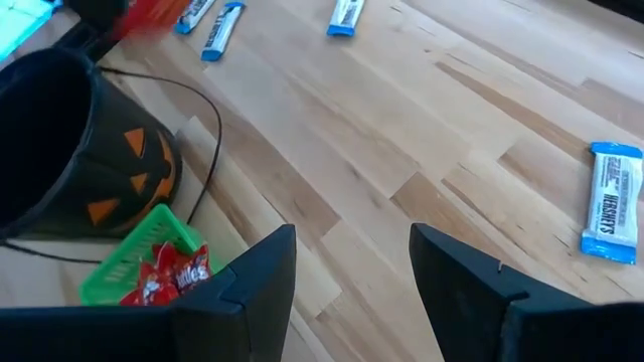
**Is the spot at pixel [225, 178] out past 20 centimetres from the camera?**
yes

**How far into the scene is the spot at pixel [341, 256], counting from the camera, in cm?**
about 30.2 centimetres

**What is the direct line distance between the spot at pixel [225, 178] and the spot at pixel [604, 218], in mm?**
about 348 millimetres

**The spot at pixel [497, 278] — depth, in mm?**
about 68 millimetres

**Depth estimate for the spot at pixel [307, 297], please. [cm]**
about 29.9 centimetres

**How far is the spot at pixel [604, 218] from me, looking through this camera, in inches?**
about 9.8 inches

